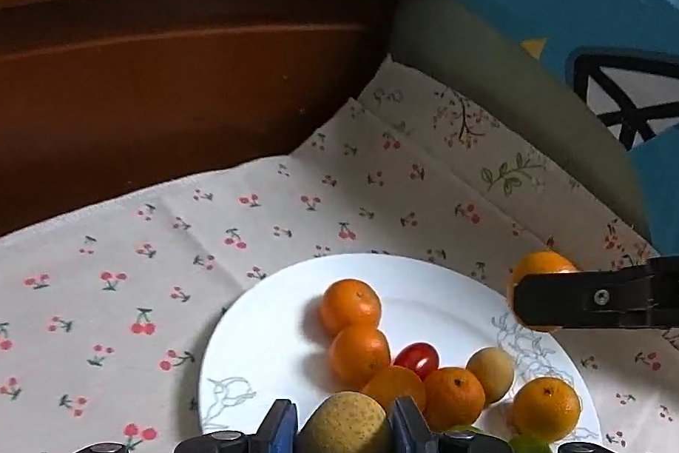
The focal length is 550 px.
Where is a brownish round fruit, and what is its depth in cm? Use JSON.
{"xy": [490, 373], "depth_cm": 27.0}
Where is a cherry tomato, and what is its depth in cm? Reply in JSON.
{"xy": [416, 357], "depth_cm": 26.9}
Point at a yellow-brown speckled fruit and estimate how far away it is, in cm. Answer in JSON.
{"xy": [345, 451], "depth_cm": 13.4}
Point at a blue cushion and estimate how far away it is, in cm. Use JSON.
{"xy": [643, 48], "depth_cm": 26.8}
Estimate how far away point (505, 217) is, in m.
0.360
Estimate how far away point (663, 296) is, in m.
0.131
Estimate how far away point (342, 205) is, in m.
0.392
